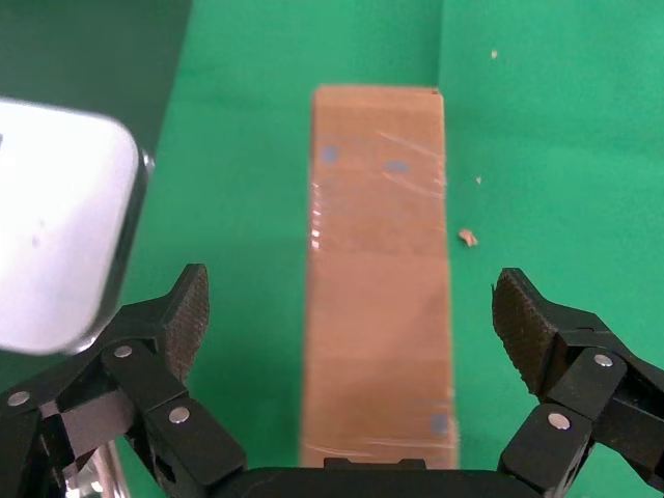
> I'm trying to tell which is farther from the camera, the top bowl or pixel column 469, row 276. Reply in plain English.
I'd need a view that shows the top bowl, and this one doesn't.
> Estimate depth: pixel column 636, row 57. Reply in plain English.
From where the picture was taken, pixel column 636, row 57 is about 48.1 centimeters away.
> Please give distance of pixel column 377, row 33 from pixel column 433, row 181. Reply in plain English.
Taking depth into account, pixel column 377, row 33 and pixel column 433, row 181 are 35.2 centimeters apart.
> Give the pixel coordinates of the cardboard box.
column 379, row 208
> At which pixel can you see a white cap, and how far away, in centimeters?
I can't find the white cap in this picture.
